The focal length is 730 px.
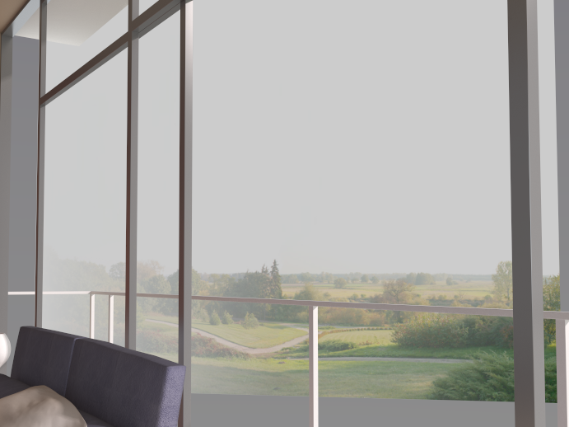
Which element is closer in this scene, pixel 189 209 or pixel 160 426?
pixel 160 426

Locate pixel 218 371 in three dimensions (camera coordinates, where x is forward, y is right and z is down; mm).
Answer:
(22215, -2023, 4849)

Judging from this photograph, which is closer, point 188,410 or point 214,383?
point 188,410

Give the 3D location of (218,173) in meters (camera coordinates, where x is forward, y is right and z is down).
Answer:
(22.76, -2.06, -1.25)

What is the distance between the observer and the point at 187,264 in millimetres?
3019

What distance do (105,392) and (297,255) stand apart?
19968 mm

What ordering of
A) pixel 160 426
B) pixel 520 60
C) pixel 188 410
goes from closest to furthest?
pixel 520 60, pixel 160 426, pixel 188 410

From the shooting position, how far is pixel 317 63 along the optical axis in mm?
22796

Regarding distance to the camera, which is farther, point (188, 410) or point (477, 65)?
point (477, 65)

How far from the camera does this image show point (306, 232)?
22.4m

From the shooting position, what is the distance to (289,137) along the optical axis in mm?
22660

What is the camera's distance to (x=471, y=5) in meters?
22.5

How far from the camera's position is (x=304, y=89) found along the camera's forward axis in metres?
22.8

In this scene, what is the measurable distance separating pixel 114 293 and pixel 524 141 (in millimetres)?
4462

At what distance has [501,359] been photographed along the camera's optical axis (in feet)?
70.6

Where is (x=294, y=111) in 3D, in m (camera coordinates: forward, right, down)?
(22.72, 0.29, -3.13)

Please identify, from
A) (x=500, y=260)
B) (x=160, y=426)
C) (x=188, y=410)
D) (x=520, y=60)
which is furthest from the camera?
(x=500, y=260)

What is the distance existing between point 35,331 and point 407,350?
19485 mm

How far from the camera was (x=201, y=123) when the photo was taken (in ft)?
75.3

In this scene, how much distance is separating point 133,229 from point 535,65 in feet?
7.29

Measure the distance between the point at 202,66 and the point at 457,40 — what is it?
7.77 m

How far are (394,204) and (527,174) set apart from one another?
2078 cm

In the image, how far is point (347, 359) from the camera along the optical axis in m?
21.9
